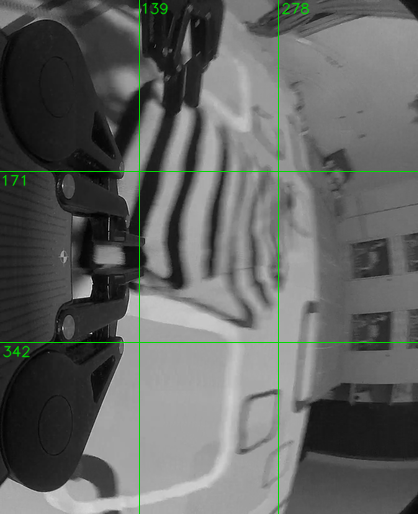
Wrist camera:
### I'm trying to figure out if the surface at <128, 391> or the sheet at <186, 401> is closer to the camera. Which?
the surface at <128, 391>

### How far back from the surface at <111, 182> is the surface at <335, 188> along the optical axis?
1748 mm

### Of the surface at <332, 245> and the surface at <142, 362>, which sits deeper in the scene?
the surface at <332, 245>

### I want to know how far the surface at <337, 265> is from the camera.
1598 mm

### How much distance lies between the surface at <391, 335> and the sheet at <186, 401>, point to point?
2490 mm

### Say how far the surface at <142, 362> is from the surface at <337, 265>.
1800 mm

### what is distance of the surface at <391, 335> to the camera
1663 mm

